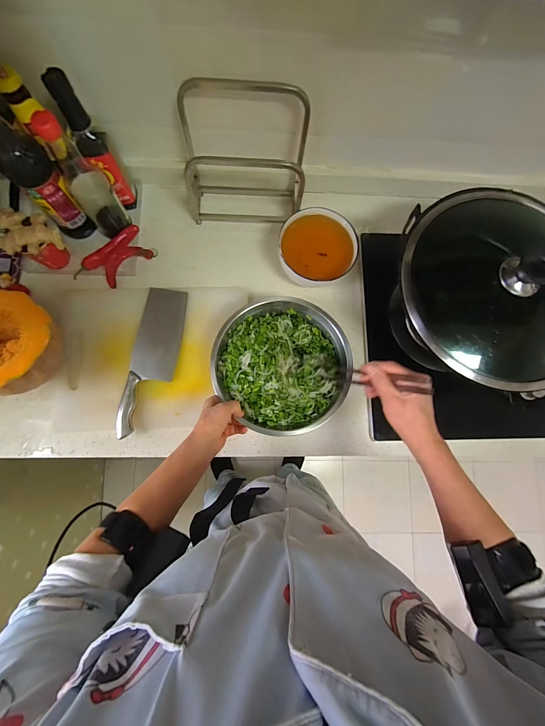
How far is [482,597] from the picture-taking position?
0.29 metres

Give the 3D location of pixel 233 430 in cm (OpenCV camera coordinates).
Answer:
(-6.7, 11.6, 52.6)

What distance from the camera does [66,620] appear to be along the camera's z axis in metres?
0.25

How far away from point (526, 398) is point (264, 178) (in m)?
0.73

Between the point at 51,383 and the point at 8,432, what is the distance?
0.394 feet

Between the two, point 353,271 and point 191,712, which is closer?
point 191,712

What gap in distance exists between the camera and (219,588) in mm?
224

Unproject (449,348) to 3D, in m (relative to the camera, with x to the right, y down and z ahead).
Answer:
(0.281, -0.024, 0.488)

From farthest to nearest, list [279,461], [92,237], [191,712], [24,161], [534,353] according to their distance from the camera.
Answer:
[279,461], [92,237], [534,353], [24,161], [191,712]

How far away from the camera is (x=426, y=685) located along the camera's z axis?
17.2 cm

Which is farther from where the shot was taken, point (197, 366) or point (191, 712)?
point (197, 366)

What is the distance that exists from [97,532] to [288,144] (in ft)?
2.35

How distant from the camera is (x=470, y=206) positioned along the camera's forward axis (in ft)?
1.76

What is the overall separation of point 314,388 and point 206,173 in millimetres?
511

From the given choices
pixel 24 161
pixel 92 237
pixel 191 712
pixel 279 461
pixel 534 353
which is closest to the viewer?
pixel 191 712

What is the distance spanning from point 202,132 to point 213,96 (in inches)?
2.43

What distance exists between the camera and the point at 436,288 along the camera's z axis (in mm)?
564

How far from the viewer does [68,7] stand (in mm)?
453

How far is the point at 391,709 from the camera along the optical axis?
154mm

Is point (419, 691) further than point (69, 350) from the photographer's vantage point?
No

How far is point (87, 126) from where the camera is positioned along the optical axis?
50.6 cm

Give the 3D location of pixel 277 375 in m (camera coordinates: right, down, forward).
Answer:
(0.008, 0.021, 0.534)

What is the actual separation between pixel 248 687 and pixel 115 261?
65.4 centimetres
